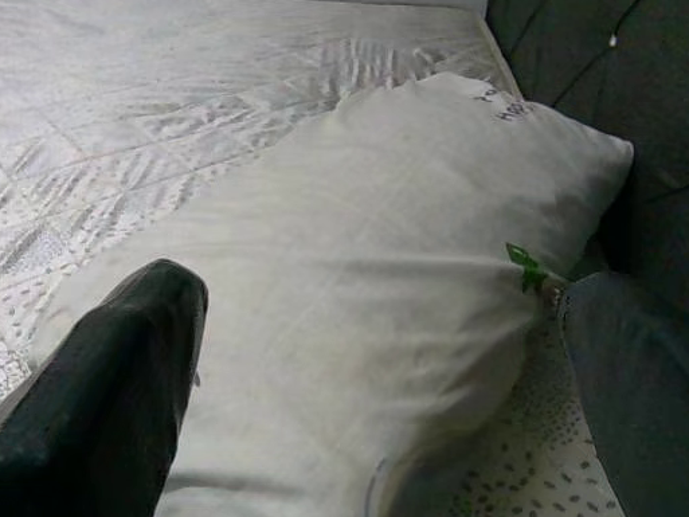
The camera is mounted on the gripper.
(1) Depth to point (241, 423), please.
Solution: Roughly 31.6 centimeters
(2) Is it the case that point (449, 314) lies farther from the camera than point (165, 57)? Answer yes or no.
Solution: No
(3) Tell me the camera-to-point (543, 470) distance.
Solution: Roughly 43.0 centimeters
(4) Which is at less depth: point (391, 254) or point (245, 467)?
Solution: Point (245, 467)
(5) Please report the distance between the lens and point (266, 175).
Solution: Roughly 47.1 centimeters
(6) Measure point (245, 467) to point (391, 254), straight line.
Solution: Roughly 17.0 centimeters
